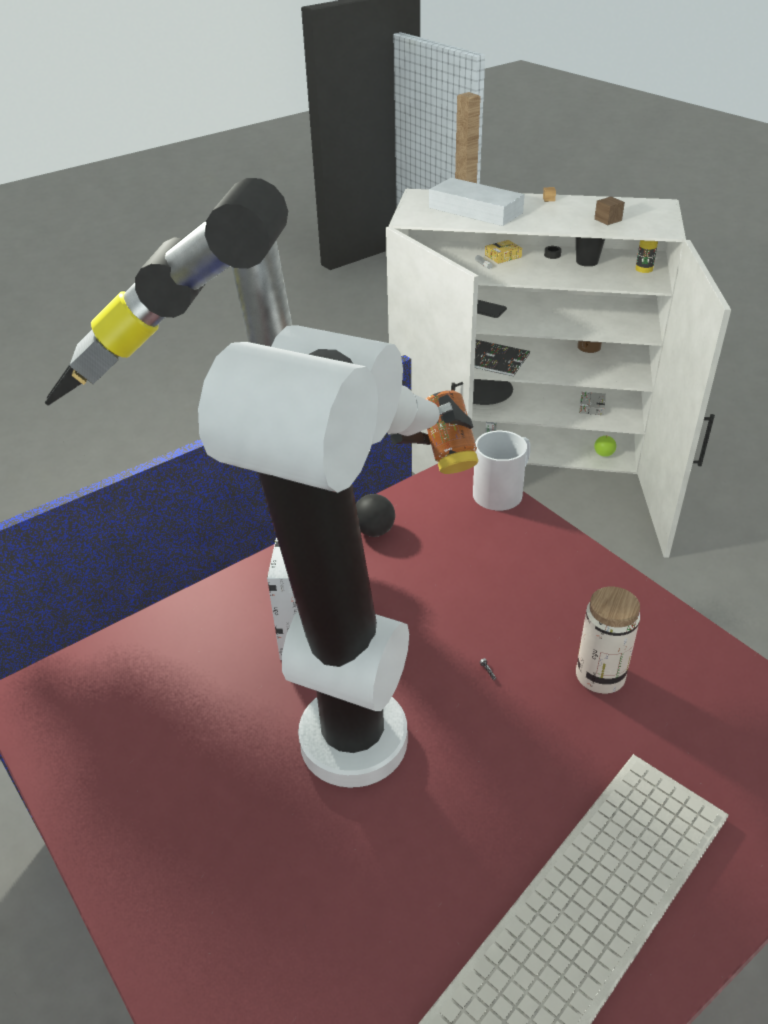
* **depth at the jar located at (x=608, y=639):** 1.14m
* **depth at the spot at (x=4, y=469):** 2.79m
* **depth at the ball located at (x=375, y=515):** 1.43m
* **depth at the mug located at (x=497, y=475):** 1.48m
* **depth at the spot at (x=207, y=909):** 1.00m
* **depth at the spot at (x=671, y=528):** 2.33m
* **which nearer the spot at (x=650, y=871) or the spot at (x=453, y=132):** The spot at (x=650, y=871)
* **which nearer the spot at (x=266, y=475) or the spot at (x=676, y=833):** The spot at (x=266, y=475)
